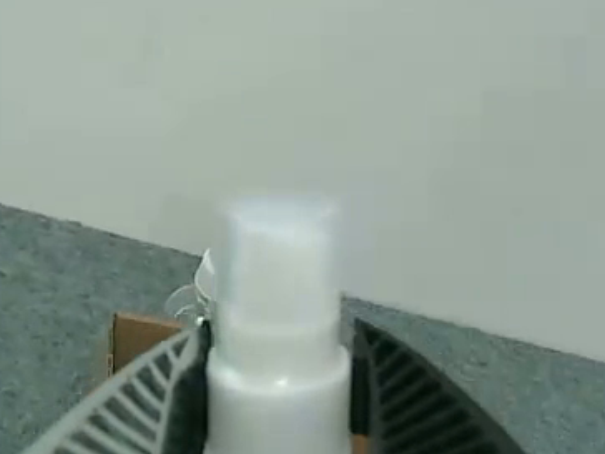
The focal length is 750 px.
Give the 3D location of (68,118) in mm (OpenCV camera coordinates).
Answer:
(-153, -71, 497)

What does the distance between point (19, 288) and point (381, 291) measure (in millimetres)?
278

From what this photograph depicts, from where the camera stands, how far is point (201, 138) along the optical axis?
20.13 inches

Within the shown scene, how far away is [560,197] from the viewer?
21.75 inches

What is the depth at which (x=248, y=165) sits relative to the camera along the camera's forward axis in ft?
1.724

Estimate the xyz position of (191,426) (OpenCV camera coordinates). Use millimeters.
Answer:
(-17, 30, 113)

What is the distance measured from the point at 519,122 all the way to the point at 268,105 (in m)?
0.175

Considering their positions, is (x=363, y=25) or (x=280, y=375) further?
(x=363, y=25)

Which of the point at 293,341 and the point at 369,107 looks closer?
the point at 293,341

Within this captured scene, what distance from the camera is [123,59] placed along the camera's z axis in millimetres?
476

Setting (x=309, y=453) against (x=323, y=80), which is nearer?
(x=309, y=453)

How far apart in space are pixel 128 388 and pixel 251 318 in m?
0.021

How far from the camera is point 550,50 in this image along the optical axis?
488 millimetres

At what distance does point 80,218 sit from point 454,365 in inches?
11.14

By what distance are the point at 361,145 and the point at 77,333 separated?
228mm

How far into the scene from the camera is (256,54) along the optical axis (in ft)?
1.569

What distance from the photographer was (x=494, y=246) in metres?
0.580

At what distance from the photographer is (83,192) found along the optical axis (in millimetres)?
525

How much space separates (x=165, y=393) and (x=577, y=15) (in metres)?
0.444

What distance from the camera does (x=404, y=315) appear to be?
1.899ft

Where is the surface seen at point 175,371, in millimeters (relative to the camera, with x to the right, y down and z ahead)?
(-19, 22, 113)
